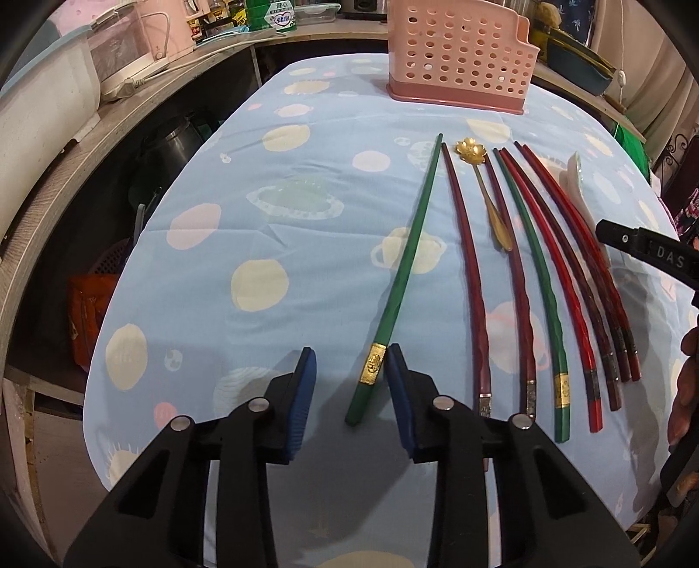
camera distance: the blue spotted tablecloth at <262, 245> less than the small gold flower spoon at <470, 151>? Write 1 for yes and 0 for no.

1

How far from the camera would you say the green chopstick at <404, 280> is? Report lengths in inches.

5.7

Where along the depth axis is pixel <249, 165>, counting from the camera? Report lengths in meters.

0.202

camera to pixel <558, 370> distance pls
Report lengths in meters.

0.110

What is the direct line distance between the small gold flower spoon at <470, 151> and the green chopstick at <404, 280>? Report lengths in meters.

0.140

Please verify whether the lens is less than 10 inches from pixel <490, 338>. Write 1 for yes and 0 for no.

1

